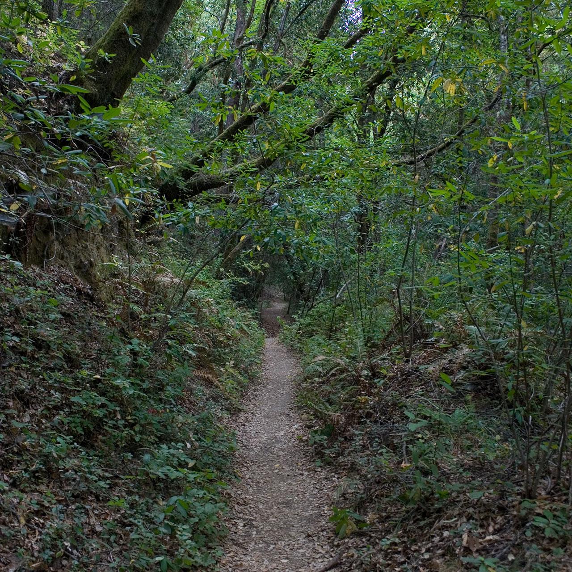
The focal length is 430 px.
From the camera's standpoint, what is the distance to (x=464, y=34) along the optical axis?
659cm

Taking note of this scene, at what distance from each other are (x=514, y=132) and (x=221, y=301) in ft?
36.4

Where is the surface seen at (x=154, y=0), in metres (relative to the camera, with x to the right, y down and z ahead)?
(-2.14, -4.64, 6.97)

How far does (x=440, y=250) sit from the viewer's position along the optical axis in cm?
1449

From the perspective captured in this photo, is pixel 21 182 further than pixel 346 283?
No

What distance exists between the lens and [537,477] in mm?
3789

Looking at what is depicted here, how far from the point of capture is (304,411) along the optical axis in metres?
9.68

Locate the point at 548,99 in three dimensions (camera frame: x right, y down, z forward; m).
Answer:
(2.69, -1.91, 4.39)

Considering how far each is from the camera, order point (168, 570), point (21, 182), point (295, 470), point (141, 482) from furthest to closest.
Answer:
1. point (295, 470)
2. point (141, 482)
3. point (168, 570)
4. point (21, 182)

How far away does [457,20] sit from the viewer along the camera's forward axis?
6047 millimetres

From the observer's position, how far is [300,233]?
23.1 ft

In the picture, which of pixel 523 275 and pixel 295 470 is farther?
pixel 295 470

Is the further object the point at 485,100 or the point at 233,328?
the point at 233,328

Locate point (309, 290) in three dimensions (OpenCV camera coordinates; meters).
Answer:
(1.30, 0.27, 24.28)

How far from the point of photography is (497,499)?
13.4ft

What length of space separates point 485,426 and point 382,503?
1.56 meters

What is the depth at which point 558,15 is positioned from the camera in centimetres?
504

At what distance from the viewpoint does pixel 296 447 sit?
7980mm

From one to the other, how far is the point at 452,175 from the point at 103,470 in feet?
22.6

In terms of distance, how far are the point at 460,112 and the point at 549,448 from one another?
21.2 ft

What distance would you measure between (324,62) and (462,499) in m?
8.70

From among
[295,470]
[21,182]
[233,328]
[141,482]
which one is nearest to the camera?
[21,182]

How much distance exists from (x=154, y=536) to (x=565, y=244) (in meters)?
4.62
